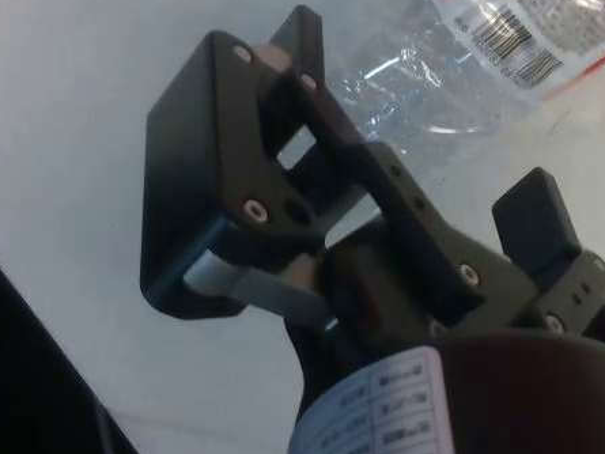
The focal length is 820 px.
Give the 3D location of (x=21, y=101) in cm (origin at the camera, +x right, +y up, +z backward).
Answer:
(-12.6, 5.6, -37.4)

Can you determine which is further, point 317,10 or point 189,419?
point 189,419

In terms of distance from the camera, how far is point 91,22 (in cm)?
33.6

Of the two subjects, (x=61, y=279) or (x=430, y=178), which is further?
(x=61, y=279)

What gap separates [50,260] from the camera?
1.509 ft

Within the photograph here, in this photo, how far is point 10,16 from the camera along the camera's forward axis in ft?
1.12

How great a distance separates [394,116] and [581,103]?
0.329ft

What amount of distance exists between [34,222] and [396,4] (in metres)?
0.25

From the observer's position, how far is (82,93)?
36.5 centimetres

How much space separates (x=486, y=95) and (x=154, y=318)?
289mm

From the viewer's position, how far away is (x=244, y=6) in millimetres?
320

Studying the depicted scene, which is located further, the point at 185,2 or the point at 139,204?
the point at 139,204

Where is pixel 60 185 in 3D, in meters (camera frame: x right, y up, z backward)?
(-0.120, 0.021, -0.413)

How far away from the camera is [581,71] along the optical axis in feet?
0.82

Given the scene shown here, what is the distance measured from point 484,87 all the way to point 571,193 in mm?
132

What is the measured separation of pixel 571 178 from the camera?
0.36m

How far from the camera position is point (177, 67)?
0.35m

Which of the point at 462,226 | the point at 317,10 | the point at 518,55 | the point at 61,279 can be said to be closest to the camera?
the point at 518,55

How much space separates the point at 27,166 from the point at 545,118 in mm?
243

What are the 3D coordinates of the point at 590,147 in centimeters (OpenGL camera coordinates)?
(12.1, 3.3, -34.6)

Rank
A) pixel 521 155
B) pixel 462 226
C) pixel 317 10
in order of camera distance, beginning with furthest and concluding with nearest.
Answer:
pixel 462 226, pixel 521 155, pixel 317 10

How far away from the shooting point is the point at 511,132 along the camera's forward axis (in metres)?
0.35

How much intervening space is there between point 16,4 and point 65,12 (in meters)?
0.02
